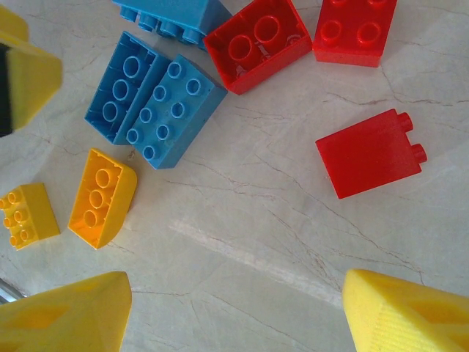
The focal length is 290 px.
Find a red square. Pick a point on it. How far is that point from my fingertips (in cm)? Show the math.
Where the fingertips would meet: pixel (235, 285), depth ≈ 9.3 cm
Red square: pixel (266, 37), depth ≈ 14.6 cm
Ahead = object depth - fingertip depth = 14.6 - 9.3 = 5.3 cm
Right of the fingertips ≈ 1.6 cm
Down from the fingertips ≈ -10.6 cm
Straight-line distance = sqrt(ahead^2 + right^2 + down^2) = sqrt(5.3^2 + 1.6^2 + (-10.6)^2) = 12.0 cm
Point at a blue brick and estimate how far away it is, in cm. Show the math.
Position in the image: (185, 99)
Edge pixels: (143, 155), (202, 73)
Size in pixels = sqrt((202 - 143)^2 + (155 - 73)^2) = 101 px
Actual size ≈ 6.0 cm
Distance from the camera = focal length * actual size / size in pixels = 290 * 6.0 / 101 = 17.2 cm
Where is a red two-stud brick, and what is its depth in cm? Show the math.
Position in the image: (352, 29)
Edge pixels: (317, 26), (387, 33)
Size in pixels = sqrt((387 - 317)^2 + (33 - 26)^2) = 70 px
Actual size ≈ 3.1 cm
Distance from the camera = focal length * actual size / size in pixels = 290 * 3.1 / 70 = 12.8 cm
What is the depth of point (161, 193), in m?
0.20
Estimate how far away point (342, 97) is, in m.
0.15
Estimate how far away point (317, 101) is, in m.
0.16
